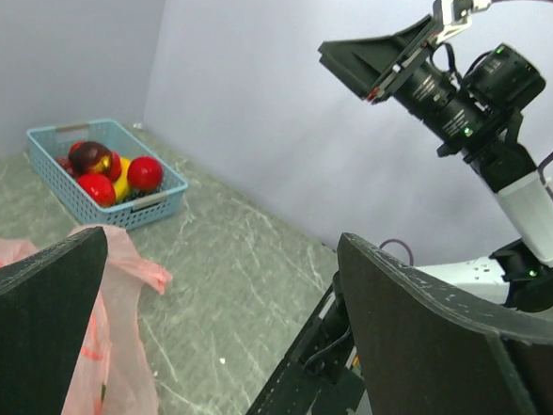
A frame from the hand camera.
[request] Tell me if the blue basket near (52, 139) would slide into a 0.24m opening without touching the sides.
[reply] no
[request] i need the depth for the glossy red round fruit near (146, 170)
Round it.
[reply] 0.84m
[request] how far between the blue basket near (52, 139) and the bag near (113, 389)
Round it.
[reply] 0.58m
